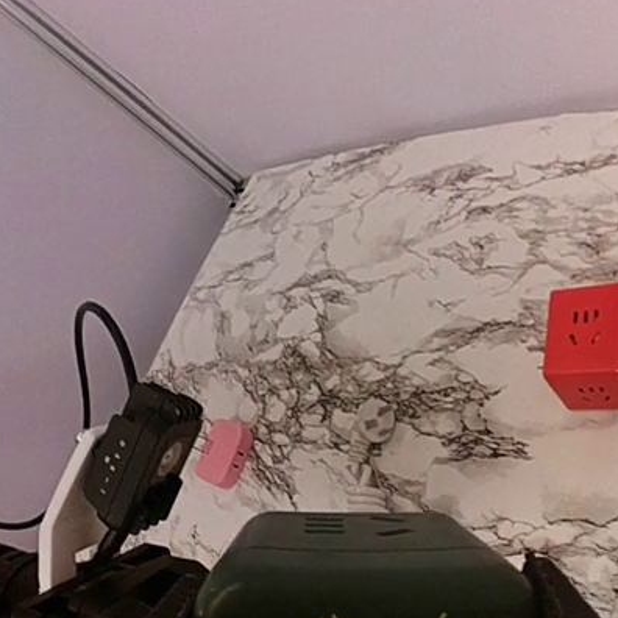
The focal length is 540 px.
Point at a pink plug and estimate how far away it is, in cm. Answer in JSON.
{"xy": [230, 440], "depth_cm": 50.3}
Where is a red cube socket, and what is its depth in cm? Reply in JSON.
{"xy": [601, 362], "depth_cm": 27.2}
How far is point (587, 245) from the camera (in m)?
0.379
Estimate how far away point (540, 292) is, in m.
0.388
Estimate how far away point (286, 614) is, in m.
0.072
